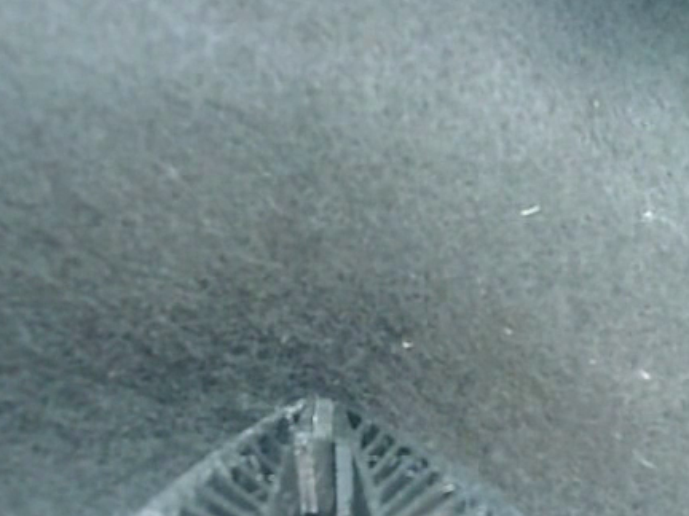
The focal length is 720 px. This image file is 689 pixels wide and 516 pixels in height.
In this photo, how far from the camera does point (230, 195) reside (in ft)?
0.441

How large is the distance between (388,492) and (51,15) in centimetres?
9.8

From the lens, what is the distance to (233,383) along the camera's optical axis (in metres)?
0.129

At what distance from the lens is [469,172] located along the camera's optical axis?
0.146 m

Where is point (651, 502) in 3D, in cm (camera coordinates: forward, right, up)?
(13.9, 6.0, -4.8)

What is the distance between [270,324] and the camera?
0.133 meters

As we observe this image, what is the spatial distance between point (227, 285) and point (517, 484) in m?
0.067

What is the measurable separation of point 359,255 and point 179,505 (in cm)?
5.8

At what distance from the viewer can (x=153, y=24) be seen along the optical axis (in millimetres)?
134

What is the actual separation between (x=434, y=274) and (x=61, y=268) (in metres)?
0.068

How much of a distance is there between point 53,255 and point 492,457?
8.8cm

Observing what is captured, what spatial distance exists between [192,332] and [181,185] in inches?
1.04

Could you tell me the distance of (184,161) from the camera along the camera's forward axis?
133mm

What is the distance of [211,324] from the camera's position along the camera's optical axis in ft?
0.427

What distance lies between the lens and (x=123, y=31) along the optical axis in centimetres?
13.2

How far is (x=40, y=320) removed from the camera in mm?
123

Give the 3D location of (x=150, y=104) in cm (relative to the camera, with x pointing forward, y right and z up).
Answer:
(13.2, -3.4, 2.7)

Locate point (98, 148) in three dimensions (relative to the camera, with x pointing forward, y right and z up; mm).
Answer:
(129, -43, 19)
